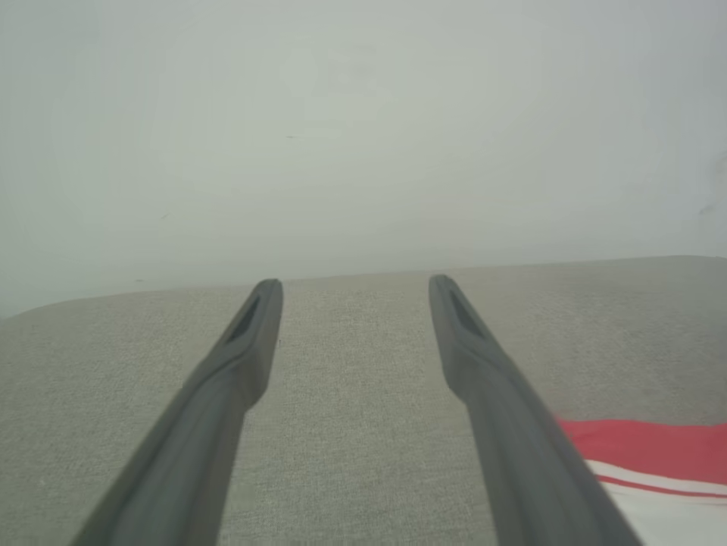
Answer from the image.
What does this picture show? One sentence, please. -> It shows a pair of grey gripper fingers in front of a grey textured surface and a pale wall, with part of a red and white item in the lower right corner.
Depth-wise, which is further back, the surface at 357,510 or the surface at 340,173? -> the surface at 340,173
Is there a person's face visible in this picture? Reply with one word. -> No
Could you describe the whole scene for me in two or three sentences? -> Two grey gripper fingers reach in from the bottom of the view, with an empty gap between them, over a plain greyish fabric-like surface. A pale, mostly bare wall fills the upper part of the picture. At the lower right, something red and white with stripes is partly in view.
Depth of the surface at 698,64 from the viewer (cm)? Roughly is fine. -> 59 cm
